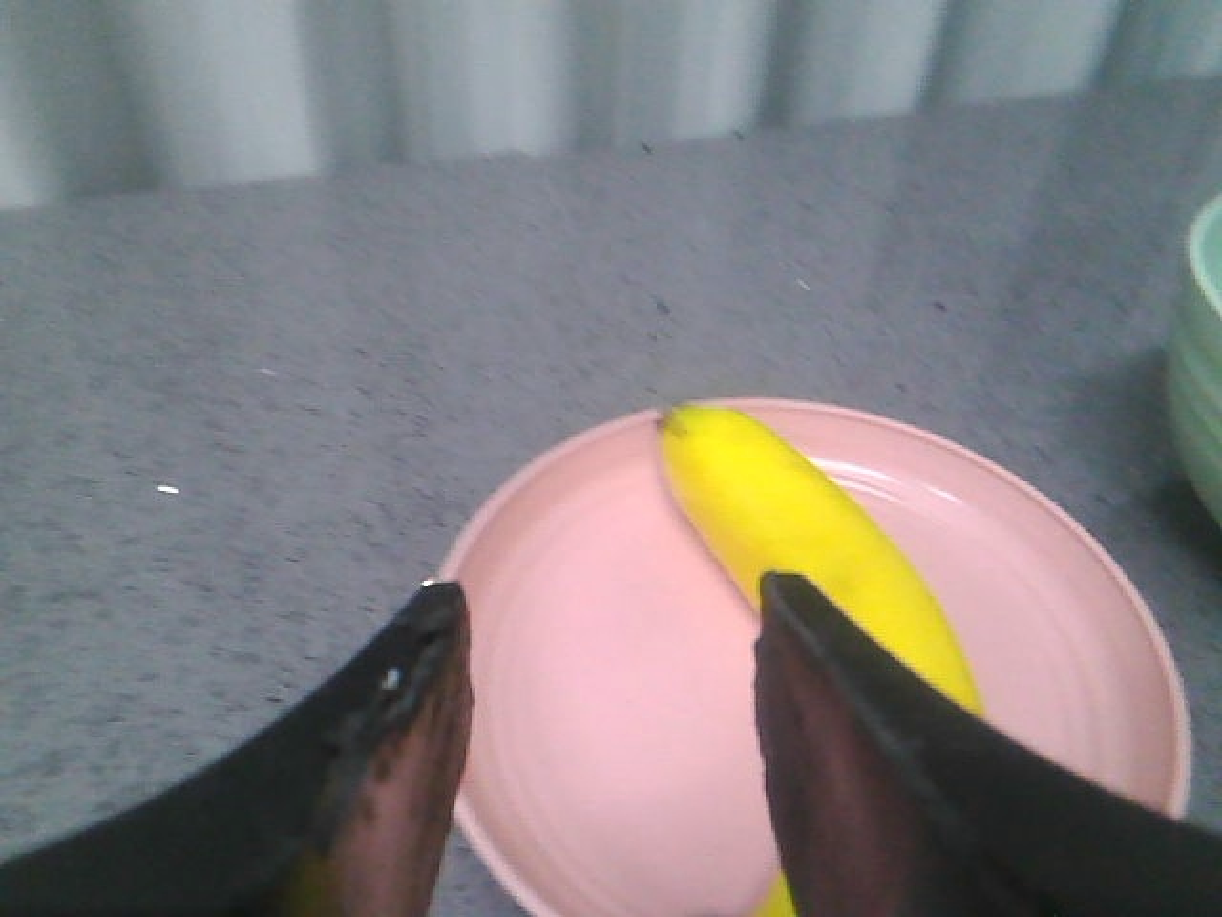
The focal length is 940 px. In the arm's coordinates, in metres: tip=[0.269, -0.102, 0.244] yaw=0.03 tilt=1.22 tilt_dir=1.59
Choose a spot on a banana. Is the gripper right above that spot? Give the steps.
Banana: pixel (802, 537)
Where the gripper would land: below the picture
Gap right in the picture ~ 0.060 m
Gap up in the picture ~ 0.111 m
Picture right, in the arm's axes = (cos(yaw), sin(yaw)) = (cos(0.03), sin(0.03)) = (1.000, 0.030)
Picture up, in the arm's axes = (-sin(yaw), cos(yaw)) = (-0.030, 1.000)
Move = gap right * picture right + gap up * picture up = 0.060 * (1.000, 0.030) + 0.111 * (-0.030, 1.000) = (0.057, 0.113) m
Target = tip + move = (0.269, -0.102) + (0.057, 0.113) = (0.326, 0.011) m
Length of the move = sqrt(0.057**2 + 0.113**2) = 0.127 m
Lined up (within 0.02 m)? 0.127 >= 0.02, so no
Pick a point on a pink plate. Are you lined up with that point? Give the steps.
Pink plate: pixel (611, 767)
Where the gripper would land: below the picture
Gap right in the picture ~ 0.010 m
Gap up in the picture ~ 0.063 m
Picture right, in the arm's axes = (cos(yaw), sin(yaw)) = (cos(0.03), sin(0.03)) = (1.000, 0.030)
Picture up, in the arm's axes = (-sin(yaw), cos(yaw)) = (-0.030, 1.000)
Move = gap right * picture right + gap up * picture up = 0.010 * (1.000, 0.030) + 0.063 * (-0.030, 1.000) = (0.008, 0.063) m
Target = tip + move = (0.269, -0.102) + (0.008, 0.063) = (0.277, -0.039) m
Length of the move = sqrt(0.008**2 + 0.063**2) = 0.064 m
Lined up (within 0.02 m)? 0.064 >= 0.02, so no
